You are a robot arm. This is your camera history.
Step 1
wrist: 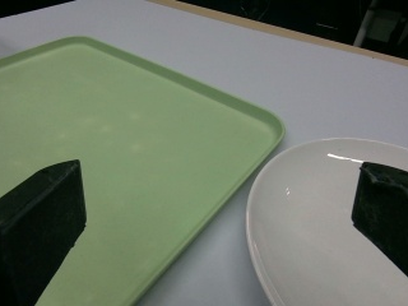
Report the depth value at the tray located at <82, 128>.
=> Roughly 27.9 cm.
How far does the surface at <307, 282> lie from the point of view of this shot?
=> It's roughly 17.6 cm from the lens.
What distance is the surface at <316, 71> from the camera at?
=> 38.7 cm from the camera.
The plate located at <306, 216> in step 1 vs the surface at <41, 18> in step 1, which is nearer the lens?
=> Closer: the plate located at <306, 216> in step 1
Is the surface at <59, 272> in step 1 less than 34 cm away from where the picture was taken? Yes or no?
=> yes
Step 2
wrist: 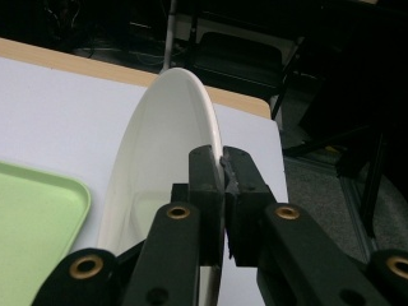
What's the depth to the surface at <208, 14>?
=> 146.1 cm or so.
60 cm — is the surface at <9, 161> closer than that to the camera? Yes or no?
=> yes
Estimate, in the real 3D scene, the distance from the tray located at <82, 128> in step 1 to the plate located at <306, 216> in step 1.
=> 22.6 cm
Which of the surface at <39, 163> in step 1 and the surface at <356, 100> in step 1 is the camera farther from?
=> That would be the surface at <356, 100> in step 1.
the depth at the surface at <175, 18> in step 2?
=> About 158.3 cm from the camera.
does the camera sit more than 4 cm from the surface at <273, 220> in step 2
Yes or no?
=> yes
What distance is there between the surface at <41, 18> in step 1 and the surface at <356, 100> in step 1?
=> Somewhere around 56.9 cm.
